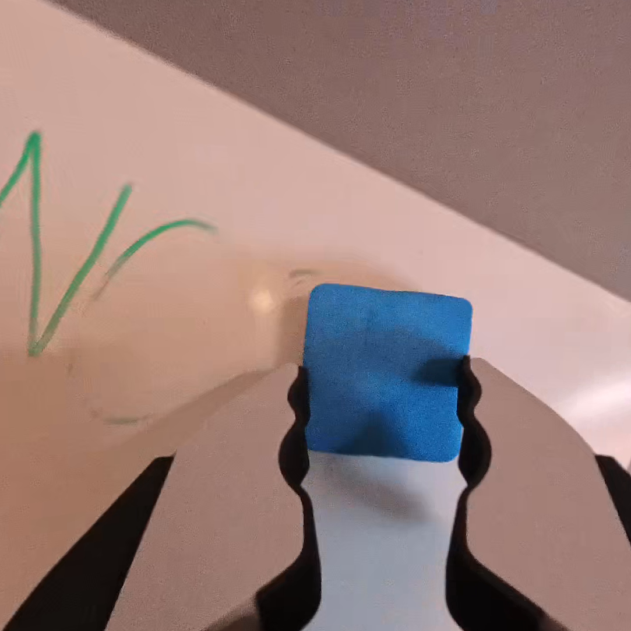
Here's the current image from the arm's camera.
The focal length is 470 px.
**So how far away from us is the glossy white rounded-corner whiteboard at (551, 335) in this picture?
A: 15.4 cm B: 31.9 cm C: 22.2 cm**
A

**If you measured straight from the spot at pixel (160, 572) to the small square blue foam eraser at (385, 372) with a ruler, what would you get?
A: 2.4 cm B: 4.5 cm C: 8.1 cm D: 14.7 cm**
C

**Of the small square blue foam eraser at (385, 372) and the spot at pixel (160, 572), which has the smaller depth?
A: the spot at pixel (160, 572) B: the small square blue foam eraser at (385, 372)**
A

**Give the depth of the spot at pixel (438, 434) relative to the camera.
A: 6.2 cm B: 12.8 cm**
B

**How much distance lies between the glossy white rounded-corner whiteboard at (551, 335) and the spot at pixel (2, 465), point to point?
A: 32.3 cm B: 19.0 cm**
B

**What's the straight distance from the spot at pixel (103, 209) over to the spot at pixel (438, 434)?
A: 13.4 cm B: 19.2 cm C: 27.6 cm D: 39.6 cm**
A

